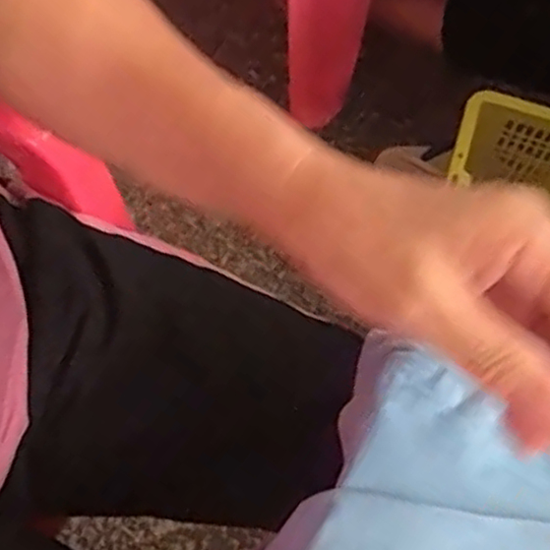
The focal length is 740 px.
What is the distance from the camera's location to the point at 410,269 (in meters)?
0.24

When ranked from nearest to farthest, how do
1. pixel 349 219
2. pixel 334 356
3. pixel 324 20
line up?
1. pixel 349 219
2. pixel 334 356
3. pixel 324 20

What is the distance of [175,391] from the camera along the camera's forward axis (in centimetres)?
51.6

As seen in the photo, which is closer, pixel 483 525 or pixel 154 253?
pixel 483 525

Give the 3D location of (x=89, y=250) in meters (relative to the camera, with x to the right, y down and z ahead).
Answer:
(-0.117, -0.015, 0.475)

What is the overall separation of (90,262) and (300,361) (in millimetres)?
154

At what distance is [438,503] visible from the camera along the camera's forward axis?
0.31 metres

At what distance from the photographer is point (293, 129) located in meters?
0.29

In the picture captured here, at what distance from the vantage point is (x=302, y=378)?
508 millimetres

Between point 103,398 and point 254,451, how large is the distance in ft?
0.36

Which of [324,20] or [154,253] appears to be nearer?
[154,253]

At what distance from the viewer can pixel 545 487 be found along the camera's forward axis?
317 millimetres

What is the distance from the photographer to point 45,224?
473 millimetres

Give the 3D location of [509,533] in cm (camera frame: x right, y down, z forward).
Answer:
(10.0, 11.0, 30.8)

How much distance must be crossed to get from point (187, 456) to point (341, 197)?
11.88 inches

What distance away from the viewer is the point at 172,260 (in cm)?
51.0

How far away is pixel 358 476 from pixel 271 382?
19.5 cm

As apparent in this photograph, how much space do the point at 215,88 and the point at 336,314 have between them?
22.9 cm

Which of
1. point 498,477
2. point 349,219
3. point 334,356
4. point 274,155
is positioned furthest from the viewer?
point 334,356

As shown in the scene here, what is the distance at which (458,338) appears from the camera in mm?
241

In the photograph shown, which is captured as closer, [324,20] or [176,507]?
[176,507]

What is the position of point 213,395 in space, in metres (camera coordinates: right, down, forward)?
(-0.043, 0.084, 0.515)
